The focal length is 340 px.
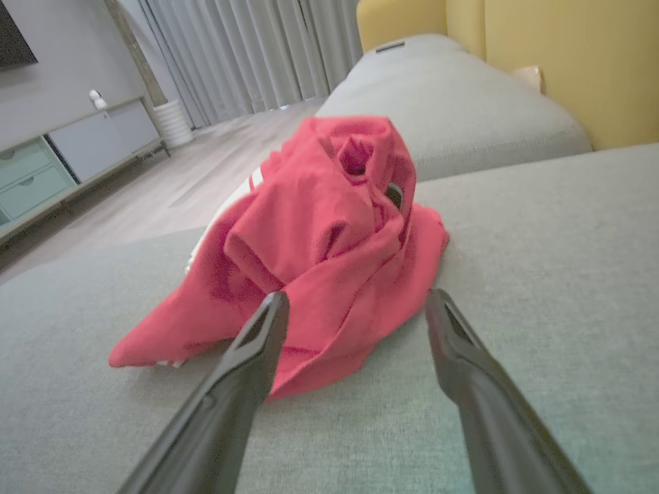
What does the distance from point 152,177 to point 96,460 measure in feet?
8.958

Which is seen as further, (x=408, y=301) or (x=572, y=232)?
(x=572, y=232)

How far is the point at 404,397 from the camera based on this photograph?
15.6 centimetres

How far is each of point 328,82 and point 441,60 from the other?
2.655 meters

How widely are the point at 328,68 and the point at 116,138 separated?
6.678 ft

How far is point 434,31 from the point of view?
2.368 meters

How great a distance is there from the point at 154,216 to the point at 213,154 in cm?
100.9

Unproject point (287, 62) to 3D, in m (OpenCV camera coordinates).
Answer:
(-0.404, -1.813, 3.505)

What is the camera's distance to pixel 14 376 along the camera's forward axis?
269mm

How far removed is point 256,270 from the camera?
186mm

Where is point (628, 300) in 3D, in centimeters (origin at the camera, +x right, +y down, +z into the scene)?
(15.8, 2.8, 16.4)

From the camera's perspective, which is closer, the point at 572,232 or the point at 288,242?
the point at 288,242

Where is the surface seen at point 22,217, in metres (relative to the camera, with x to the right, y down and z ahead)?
(-1.622, -0.153, 1.860)

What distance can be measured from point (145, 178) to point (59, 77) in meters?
0.914

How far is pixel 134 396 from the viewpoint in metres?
0.209

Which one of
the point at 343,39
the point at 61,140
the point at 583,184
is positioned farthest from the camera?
the point at 343,39

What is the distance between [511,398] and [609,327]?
0.138 metres

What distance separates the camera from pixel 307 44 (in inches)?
133.29

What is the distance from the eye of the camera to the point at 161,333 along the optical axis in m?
0.190

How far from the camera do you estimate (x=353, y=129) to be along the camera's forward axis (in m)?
0.218

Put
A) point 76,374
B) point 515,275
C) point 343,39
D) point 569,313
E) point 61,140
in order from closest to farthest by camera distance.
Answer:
1. point 569,313
2. point 515,275
3. point 76,374
4. point 61,140
5. point 343,39

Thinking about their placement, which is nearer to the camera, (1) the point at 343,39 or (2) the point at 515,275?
(2) the point at 515,275

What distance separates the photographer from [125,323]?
0.282 metres
